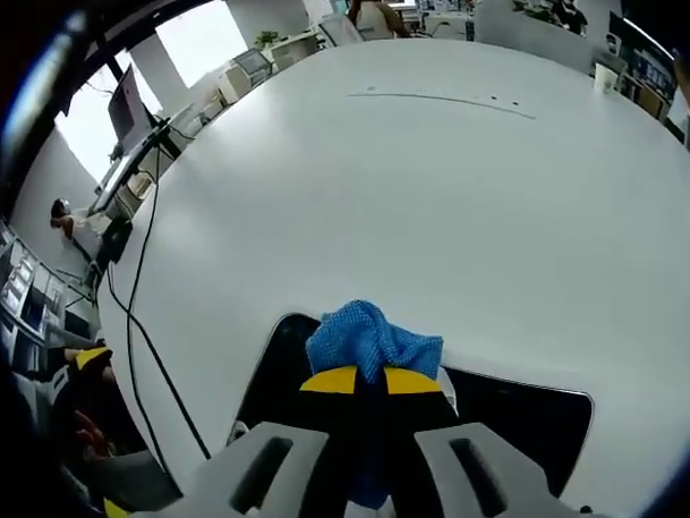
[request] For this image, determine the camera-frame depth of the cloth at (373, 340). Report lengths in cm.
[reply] 11.1 centimeters.
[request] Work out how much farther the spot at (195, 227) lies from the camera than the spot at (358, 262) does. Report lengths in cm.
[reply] 9.4 centimeters.
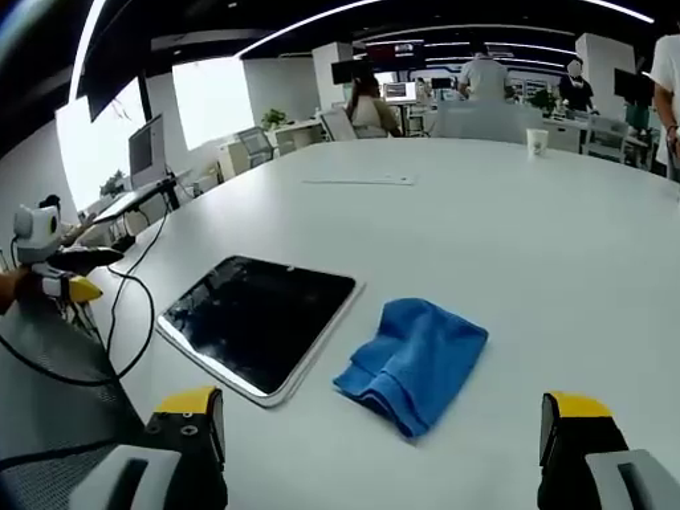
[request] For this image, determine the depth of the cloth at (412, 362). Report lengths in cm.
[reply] 17.0 centimeters.
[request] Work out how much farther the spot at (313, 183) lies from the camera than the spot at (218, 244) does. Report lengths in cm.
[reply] 21.9 centimeters.
